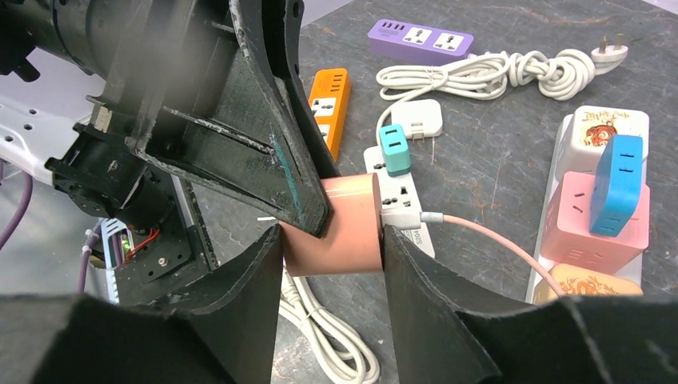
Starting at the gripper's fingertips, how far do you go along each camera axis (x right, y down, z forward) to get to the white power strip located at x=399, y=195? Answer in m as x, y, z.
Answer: (0.070, -0.015, 0.234)
